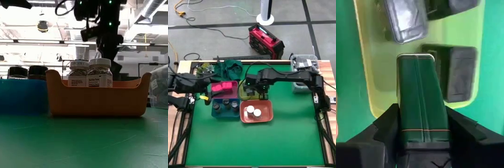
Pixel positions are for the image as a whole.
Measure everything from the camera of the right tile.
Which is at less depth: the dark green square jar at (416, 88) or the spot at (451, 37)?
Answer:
That would be the dark green square jar at (416, 88).
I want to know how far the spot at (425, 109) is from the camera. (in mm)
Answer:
85 millimetres.
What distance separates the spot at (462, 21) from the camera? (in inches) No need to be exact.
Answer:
9 inches or so.
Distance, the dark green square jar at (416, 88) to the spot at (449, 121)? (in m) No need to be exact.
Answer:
roughly 0.03 metres
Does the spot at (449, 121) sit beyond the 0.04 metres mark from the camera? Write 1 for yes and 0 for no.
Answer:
1
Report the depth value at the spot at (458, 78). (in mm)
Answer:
About 154 millimetres from the camera.
